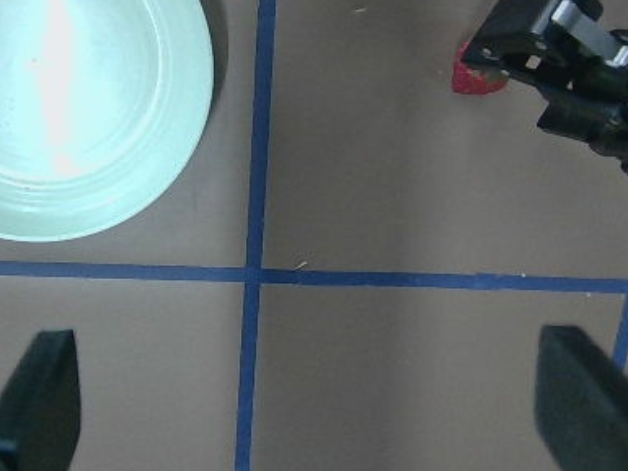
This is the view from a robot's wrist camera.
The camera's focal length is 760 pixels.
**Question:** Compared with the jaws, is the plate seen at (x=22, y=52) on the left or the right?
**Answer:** Left.

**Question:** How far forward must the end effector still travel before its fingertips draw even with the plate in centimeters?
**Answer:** 27.0 cm.

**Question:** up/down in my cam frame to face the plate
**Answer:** Up.

